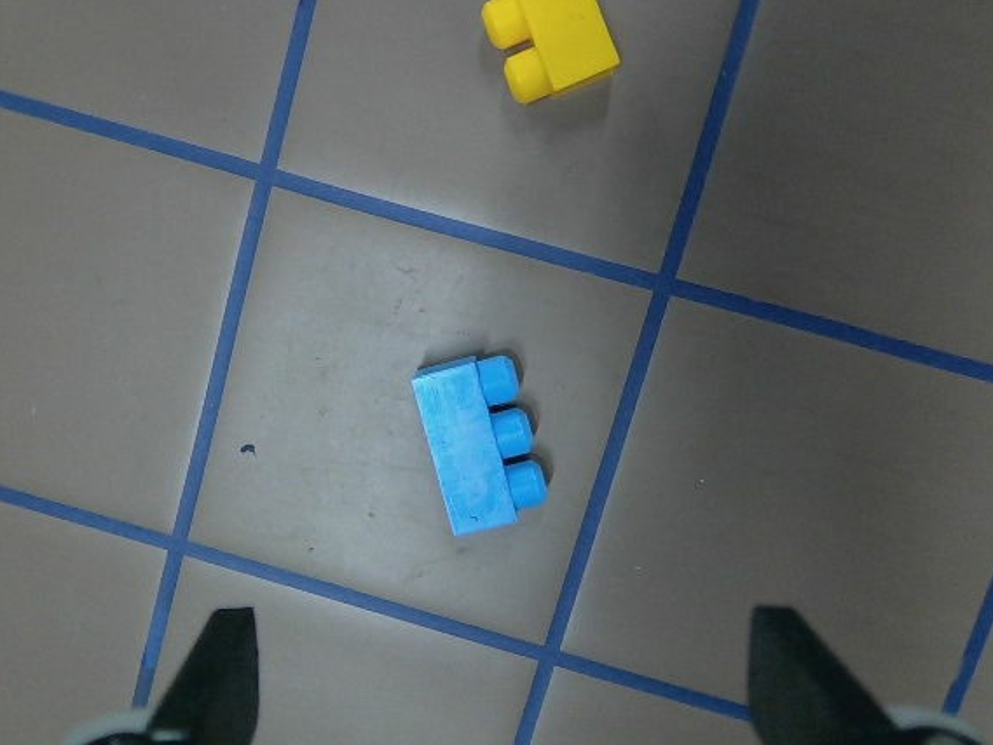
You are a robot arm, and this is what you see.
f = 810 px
What's the spacing between the jaw tips and the block at x=473, y=431? Answer in m. Format: JSON
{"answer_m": 0.296}
